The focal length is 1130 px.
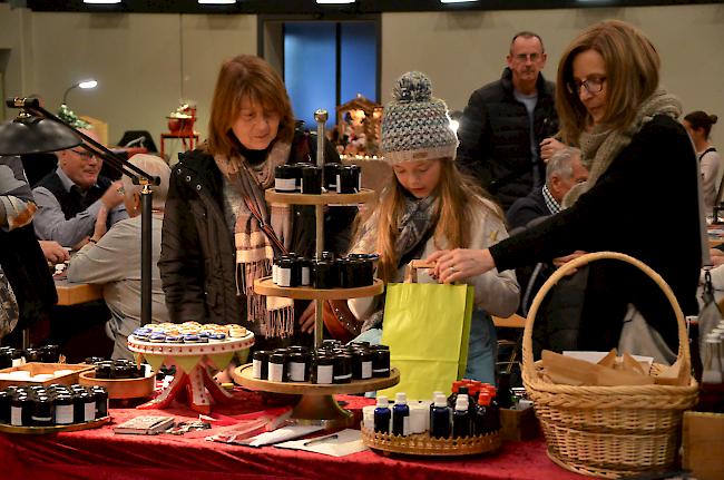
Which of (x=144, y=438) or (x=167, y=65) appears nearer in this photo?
(x=144, y=438)

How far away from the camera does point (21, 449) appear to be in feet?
8.80

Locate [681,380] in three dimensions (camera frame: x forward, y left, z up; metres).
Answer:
(2.37, -0.67, -0.30)

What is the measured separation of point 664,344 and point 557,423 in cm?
54

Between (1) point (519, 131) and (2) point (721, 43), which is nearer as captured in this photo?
(1) point (519, 131)

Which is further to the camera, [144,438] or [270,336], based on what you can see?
[270,336]

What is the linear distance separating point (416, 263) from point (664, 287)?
700mm

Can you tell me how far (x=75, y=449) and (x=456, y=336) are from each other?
962 mm

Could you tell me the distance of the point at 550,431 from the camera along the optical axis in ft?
7.80

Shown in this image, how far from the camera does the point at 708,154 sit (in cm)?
928

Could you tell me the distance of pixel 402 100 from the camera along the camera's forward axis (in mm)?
3197

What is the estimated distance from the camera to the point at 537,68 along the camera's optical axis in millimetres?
6043

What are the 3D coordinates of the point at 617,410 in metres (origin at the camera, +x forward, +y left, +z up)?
(2.26, -0.51, -0.34)

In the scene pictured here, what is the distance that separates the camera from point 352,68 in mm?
12695

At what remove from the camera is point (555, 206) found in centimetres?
477

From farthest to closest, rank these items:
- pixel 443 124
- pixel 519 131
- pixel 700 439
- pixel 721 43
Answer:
pixel 721 43 > pixel 519 131 > pixel 443 124 > pixel 700 439

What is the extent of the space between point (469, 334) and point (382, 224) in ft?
1.38

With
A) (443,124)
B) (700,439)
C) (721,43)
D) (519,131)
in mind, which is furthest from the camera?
(721,43)

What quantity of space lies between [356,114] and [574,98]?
6.06 metres

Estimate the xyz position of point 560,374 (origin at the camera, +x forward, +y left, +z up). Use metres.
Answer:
(2.38, -0.42, -0.28)

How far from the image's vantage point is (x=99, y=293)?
4945 mm

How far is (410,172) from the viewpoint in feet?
10.5

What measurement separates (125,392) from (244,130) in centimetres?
94
